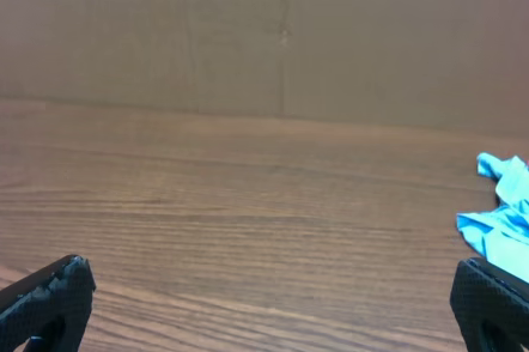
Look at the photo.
Aligning the TCP with the blue shirt @ [527, 236] requires a shift to the right.
In the gripper's forward direction, the gap from the tips to the blue shirt @ [527, 236] measures 22.1 cm.
